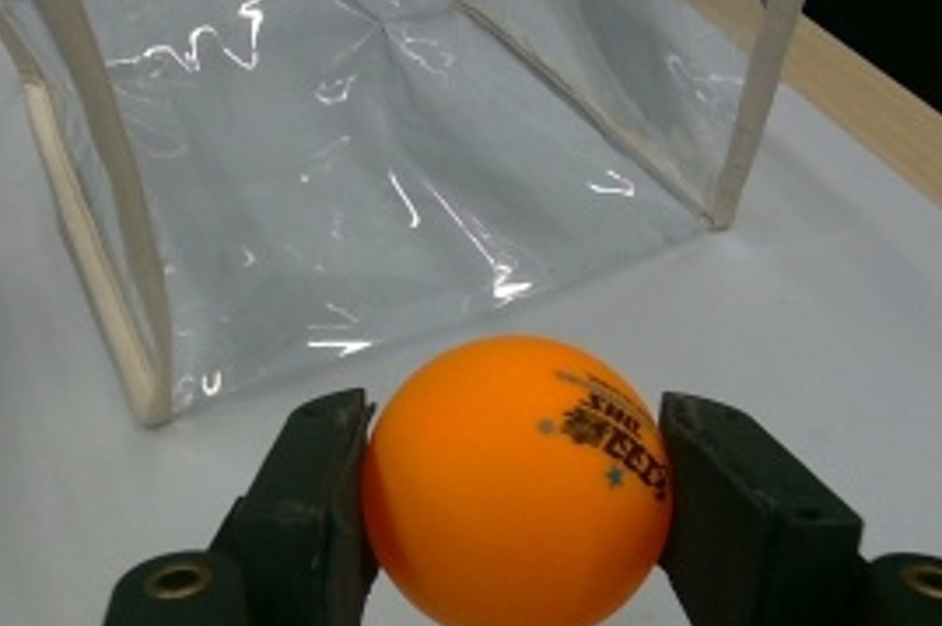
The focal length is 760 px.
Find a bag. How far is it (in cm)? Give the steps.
Position in the image: (351, 162)
Edge pixels: (61, 206), (733, 206)
Size in the image = 733 - 61 = 672 px
Physical size ≈ 27.0 cm
Distance = focal length · physical size / size in the image = 760 · 27.0 / 672 = 30.5 cm
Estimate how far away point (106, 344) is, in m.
0.267
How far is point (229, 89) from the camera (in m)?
0.347
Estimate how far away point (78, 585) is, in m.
0.217
